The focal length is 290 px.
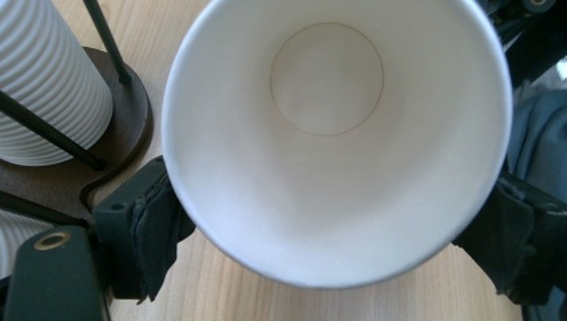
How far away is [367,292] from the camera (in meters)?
0.19

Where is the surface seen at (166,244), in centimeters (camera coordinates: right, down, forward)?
(-3.1, 2.3, 7.7)

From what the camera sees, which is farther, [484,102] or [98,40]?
[98,40]

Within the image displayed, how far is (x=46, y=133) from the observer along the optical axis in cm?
12.8

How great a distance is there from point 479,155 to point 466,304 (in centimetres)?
18.6

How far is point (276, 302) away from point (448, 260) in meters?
0.13

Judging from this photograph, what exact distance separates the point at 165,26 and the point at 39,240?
223mm

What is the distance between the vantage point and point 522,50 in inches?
14.82

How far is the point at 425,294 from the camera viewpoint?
0.20 meters

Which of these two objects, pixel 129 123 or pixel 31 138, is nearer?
pixel 31 138

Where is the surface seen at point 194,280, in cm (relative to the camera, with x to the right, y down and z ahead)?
(-5.4, 7.4, 17.7)

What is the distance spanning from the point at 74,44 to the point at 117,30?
0.316 ft

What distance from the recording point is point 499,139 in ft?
0.21

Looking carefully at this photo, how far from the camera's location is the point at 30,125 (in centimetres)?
12.0

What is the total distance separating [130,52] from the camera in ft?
0.73

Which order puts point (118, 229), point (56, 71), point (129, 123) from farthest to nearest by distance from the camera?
point (129, 123), point (56, 71), point (118, 229)

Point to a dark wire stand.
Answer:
(126,106)

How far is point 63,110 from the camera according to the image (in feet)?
0.49
